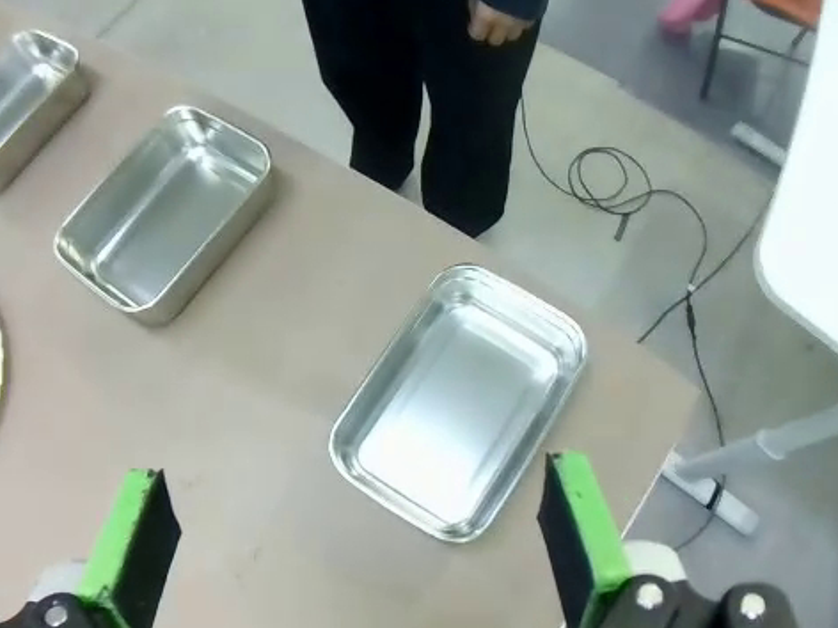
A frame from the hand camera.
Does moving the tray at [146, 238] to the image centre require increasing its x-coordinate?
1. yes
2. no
1
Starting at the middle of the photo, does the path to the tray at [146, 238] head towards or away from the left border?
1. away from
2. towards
2
